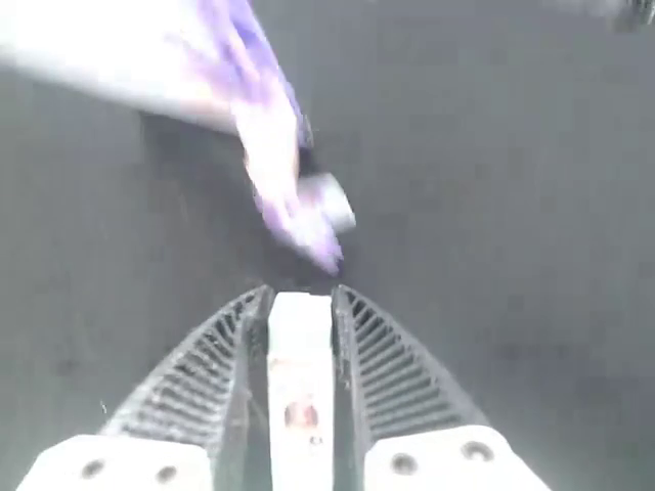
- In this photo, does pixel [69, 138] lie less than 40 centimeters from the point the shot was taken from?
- yep
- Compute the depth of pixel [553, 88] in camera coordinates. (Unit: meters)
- It's about 0.352 meters away.
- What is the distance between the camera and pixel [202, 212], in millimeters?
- About 316 millimeters.
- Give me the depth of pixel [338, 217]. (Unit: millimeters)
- 311 millimeters.
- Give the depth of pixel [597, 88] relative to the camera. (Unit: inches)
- Maybe 13.8 inches.
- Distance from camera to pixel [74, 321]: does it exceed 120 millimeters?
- yep
